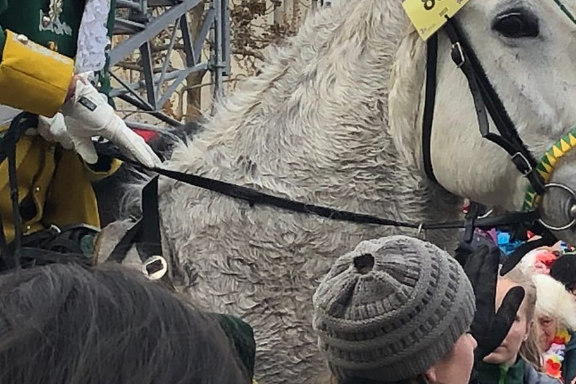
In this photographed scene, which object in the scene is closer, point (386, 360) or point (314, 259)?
point (386, 360)

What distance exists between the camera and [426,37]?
386 cm

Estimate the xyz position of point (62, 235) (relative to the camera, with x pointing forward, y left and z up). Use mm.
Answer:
(3781, 493, -94)

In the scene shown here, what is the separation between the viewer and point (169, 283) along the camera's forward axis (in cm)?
371

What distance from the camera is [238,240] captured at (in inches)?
146

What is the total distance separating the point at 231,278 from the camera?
370 centimetres

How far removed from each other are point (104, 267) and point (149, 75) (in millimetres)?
9761

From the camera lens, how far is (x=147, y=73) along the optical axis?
11.4 metres

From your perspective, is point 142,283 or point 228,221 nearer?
point 142,283

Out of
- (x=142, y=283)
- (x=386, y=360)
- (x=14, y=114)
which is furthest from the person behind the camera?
(x=14, y=114)

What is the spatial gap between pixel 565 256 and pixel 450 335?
15.8ft

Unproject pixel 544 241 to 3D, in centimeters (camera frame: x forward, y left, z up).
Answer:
(417, -62, -12)

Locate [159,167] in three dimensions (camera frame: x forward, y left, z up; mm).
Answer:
(3728, 278, 52)

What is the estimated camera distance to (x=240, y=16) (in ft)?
83.7

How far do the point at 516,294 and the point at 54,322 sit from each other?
125 inches

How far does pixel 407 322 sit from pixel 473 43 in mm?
1050

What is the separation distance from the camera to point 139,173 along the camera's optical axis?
13.2 feet

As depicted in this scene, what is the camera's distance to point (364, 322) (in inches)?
120

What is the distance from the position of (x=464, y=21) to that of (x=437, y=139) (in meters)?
0.28

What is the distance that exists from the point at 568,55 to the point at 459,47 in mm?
244

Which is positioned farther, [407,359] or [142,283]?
[407,359]

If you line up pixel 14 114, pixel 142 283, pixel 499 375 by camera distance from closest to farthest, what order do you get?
pixel 142 283 < pixel 14 114 < pixel 499 375

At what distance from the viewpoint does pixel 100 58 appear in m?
3.95
